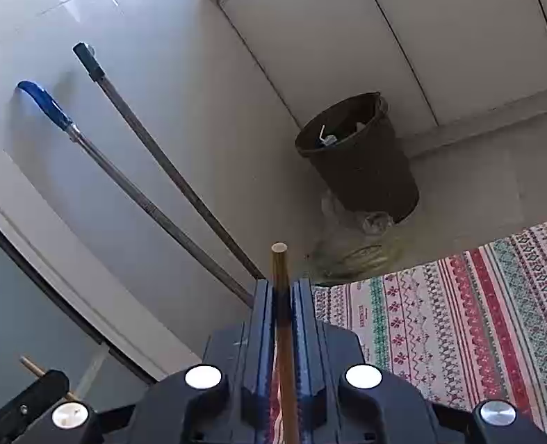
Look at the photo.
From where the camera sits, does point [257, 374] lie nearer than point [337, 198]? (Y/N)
Y

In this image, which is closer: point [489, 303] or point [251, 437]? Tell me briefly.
Point [251, 437] sits closer.

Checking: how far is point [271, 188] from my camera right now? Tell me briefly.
Roughly 1.111 metres from the viewpoint.

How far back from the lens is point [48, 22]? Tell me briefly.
Estimated at 0.651 metres.

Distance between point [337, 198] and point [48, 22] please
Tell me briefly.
Around 0.808 metres.

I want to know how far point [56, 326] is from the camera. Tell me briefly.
Around 0.489 metres.

